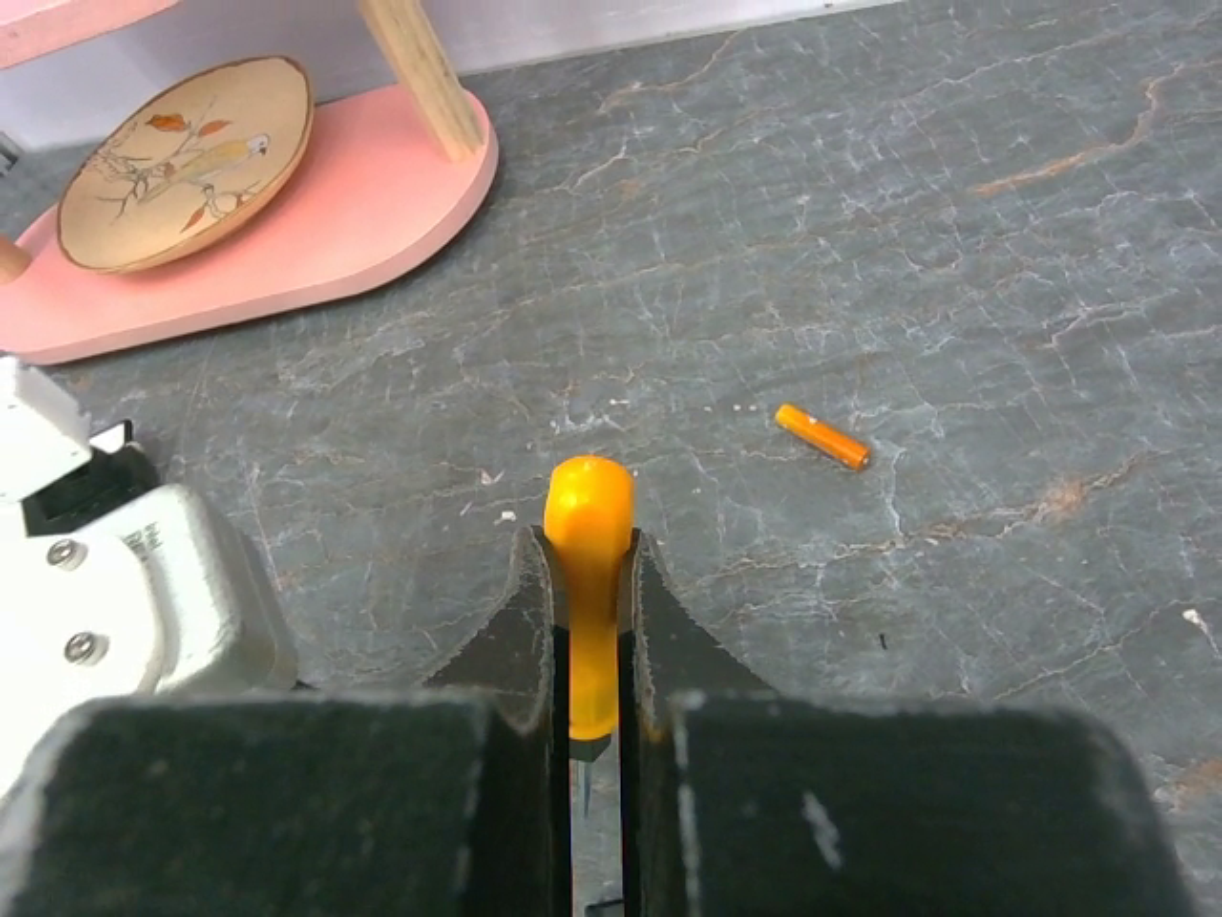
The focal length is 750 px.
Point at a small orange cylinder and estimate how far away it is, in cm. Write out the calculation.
Position in the image: (812, 430)
Edge pixels: (778, 412), (868, 463)
Apparent span = sqrt((868 - 778)^2 + (463 - 412)^2) = 103 px
Real span ≈ 4.4 cm
Distance = focal length * real span / apparent span = 750 * 4.4 / 103 = 32.0 cm
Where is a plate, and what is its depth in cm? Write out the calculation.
Position in the image: (184, 172)
Edge pixels: (60, 243), (312, 96)
Apparent span = sqrt((312 - 60)^2 + (243 - 96)^2) = 292 px
Real span ≈ 19.2 cm
Distance = focal length * real span / apparent span = 750 * 19.2 / 292 = 49.3 cm
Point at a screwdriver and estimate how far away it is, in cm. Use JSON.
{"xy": [587, 514], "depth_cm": 12.6}
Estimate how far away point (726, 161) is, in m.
0.424
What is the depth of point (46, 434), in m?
0.128
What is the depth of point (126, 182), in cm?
52.7
